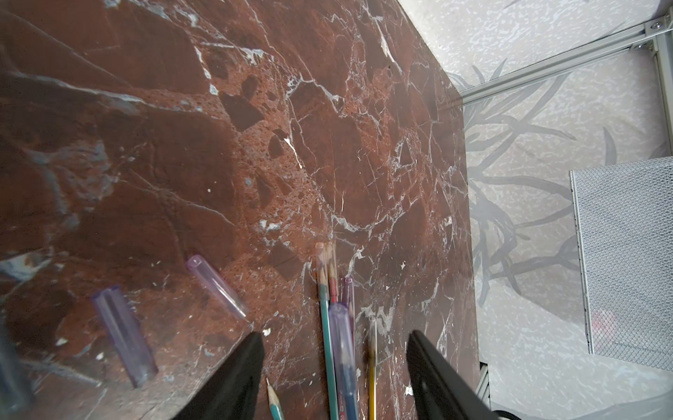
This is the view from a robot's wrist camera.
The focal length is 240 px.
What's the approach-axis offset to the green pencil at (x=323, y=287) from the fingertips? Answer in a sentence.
The fingertips would draw even with the green pencil at (x=323, y=287) after a forward move of 3.6 inches.
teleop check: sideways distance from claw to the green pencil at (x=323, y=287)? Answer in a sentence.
Measured left/right from the fingertips, the green pencil at (x=323, y=287) sits 0.4 inches left.
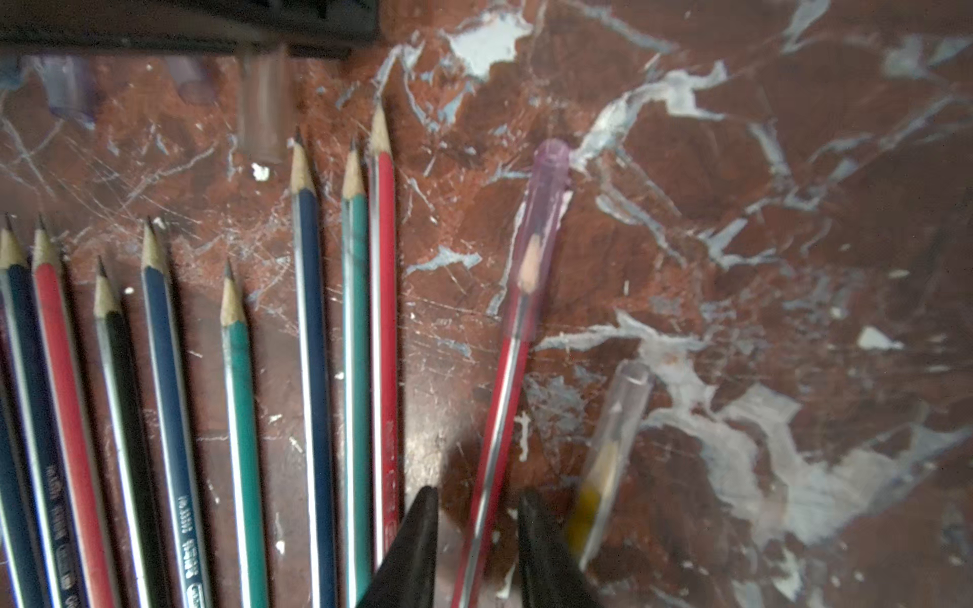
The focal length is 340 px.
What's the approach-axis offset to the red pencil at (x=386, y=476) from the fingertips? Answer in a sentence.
The fingertips would draw even with the red pencil at (x=386, y=476) after a forward move of 0.3 inches.
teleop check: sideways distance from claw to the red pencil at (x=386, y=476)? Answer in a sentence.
Measured left/right from the fingertips, the red pencil at (x=386, y=476) sits 1.1 inches left.
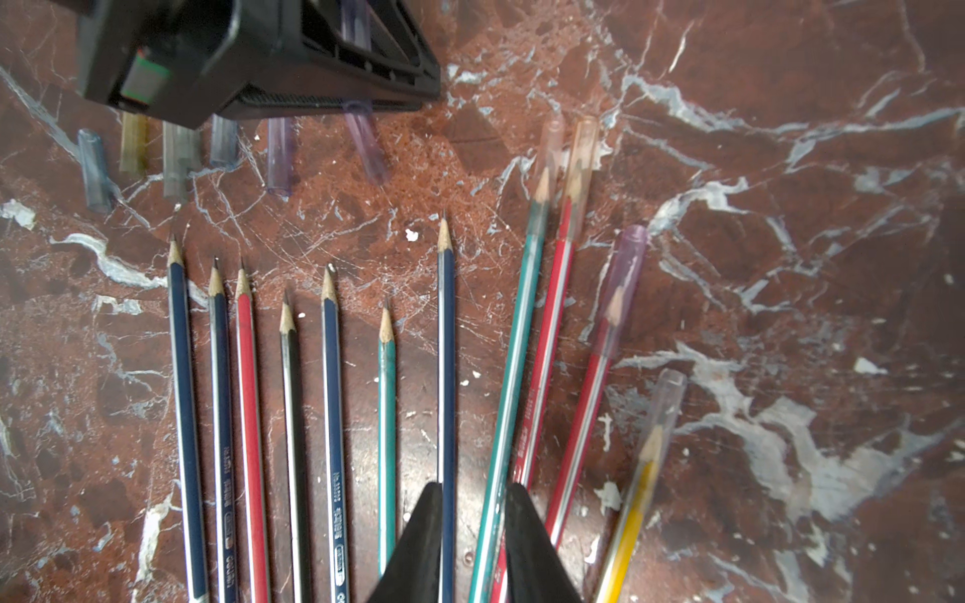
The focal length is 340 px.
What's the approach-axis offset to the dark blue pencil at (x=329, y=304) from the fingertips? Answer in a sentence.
The fingertips would draw even with the dark blue pencil at (x=329, y=304) after a forward move of 2.9 inches.
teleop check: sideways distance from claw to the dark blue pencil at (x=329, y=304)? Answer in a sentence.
Measured left/right from the fingertips, the dark blue pencil at (x=329, y=304) sits 2.6 inches left.
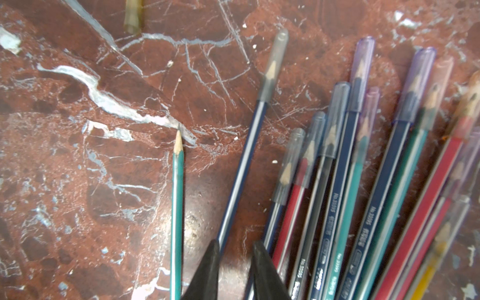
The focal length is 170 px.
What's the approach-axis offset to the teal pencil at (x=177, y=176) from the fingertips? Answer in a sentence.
The fingertips would draw even with the teal pencil at (x=177, y=176) after a forward move of 1.3 inches.
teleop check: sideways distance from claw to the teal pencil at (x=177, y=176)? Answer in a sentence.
Measured left/right from the fingertips, the teal pencil at (x=177, y=176) sits 1.6 inches left.
